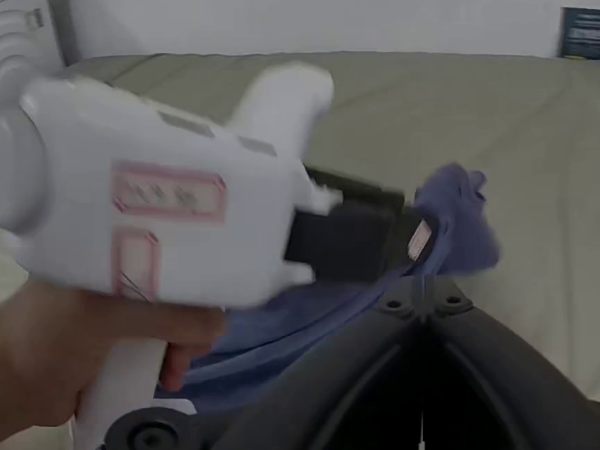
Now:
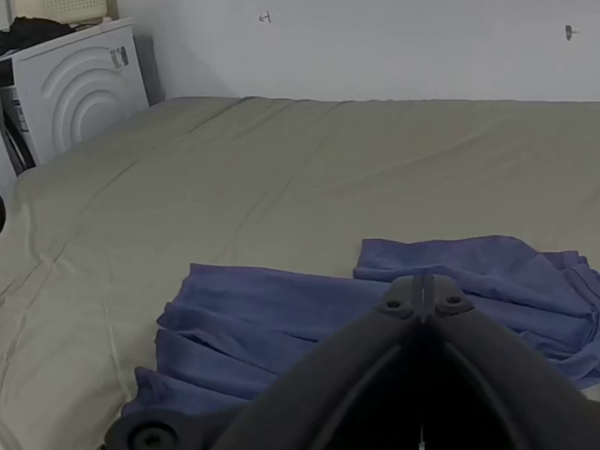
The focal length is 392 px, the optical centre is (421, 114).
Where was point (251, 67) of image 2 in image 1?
[162, 22]
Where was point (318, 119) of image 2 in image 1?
[219, 73]
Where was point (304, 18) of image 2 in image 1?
out of view
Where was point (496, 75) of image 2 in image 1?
[409, 27]
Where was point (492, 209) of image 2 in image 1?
[371, 166]
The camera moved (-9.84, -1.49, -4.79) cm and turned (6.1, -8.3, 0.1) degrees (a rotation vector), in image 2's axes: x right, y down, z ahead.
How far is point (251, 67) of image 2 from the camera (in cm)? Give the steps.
Same point in image 1: (162, 22)
Lens distortion: too large to triangulate
Depth ~ 134.4 cm
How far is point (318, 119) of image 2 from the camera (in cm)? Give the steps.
Same point in image 1: (219, 73)
Lens distortion: too large to triangulate
Depth ~ 102.8 cm
